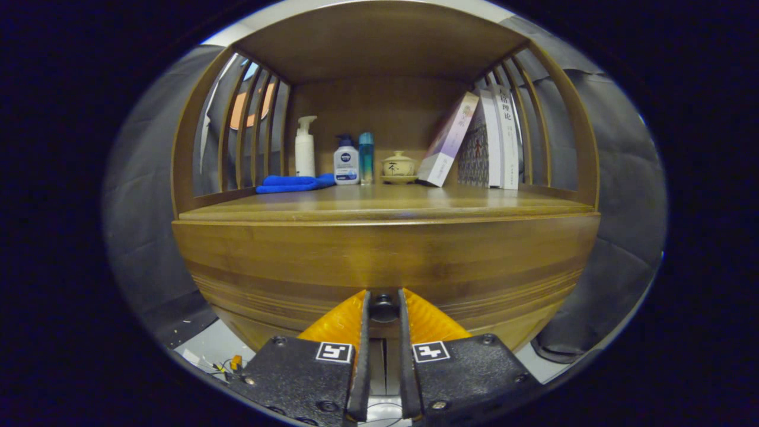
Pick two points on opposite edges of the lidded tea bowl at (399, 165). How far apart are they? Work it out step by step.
Actual span ~ 7.2 cm
Edge pixels: (382, 166), (415, 168)
Span in pixels = sqrt((415 - 382)**2 + (168 - 166)**2) = 33 px
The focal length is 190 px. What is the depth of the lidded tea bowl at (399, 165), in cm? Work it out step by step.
Depth = focal length * actual span / span in pixels = 190 * 7.2 / 33 = 41.5 cm
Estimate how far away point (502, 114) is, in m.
0.265
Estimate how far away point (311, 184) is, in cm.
32.9
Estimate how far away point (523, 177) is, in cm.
28.4
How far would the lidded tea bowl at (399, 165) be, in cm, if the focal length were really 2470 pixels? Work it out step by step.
Depth = focal length * actual span / span in pixels = 2470 * 7.2 / 33 = 538.9 cm
